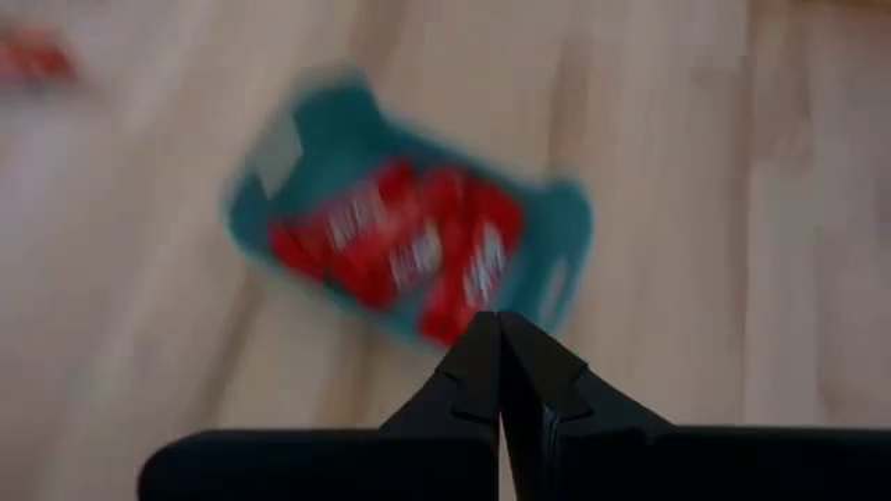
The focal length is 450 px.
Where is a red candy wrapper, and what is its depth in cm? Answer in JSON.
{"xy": [465, 290], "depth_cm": 22.9}
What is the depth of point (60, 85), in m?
0.256
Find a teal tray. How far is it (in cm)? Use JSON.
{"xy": [329, 138], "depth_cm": 24.3}
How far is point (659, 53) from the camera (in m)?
0.316
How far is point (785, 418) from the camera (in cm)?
25.3
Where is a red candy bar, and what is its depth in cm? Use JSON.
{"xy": [394, 258], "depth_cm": 23.0}
